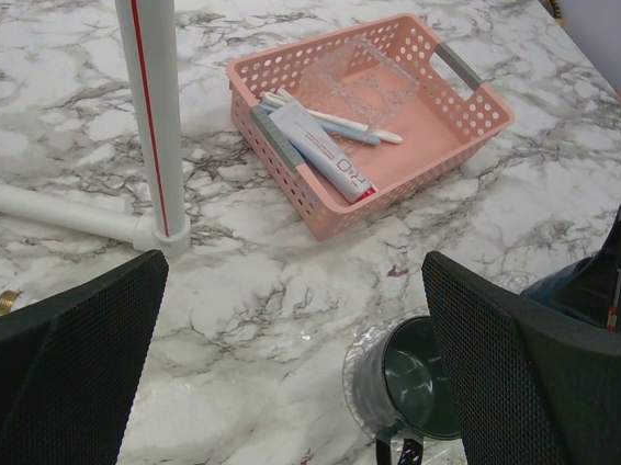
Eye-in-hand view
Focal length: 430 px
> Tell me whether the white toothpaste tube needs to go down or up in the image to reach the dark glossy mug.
Down
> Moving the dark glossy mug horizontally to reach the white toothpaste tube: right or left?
Left
